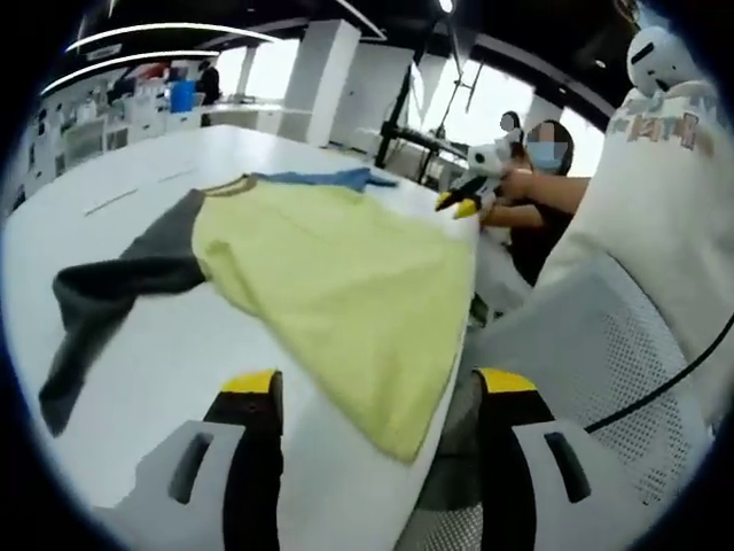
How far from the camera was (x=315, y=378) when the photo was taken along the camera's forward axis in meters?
0.159

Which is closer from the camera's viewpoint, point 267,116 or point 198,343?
point 198,343

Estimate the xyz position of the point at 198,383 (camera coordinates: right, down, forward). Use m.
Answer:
(-0.123, 0.078, 0.121)

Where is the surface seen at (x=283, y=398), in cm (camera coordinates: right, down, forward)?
(-6.3, 8.6, 14.0)

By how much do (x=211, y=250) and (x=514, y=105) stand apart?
4858 millimetres

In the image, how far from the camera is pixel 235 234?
24.7 centimetres

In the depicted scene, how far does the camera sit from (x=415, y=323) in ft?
0.765

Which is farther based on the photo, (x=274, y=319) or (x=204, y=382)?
(x=274, y=319)

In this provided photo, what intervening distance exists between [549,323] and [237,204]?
39.8 cm

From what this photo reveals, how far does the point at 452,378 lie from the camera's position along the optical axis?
197 millimetres

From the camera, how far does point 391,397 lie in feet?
0.533

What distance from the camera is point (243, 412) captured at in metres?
0.067

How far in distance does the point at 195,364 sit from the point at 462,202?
441 millimetres

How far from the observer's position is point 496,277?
83.4cm

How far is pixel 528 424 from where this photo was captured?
0.201ft

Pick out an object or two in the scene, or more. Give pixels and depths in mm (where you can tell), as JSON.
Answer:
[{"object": "yellow garment", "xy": [343, 287], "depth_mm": 238}, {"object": "grey mesh chair", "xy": [596, 344]}, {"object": "black cable", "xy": [657, 395]}, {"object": "white table", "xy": [172, 367]}]

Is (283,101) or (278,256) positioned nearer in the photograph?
(278,256)

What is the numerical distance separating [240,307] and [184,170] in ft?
1.370
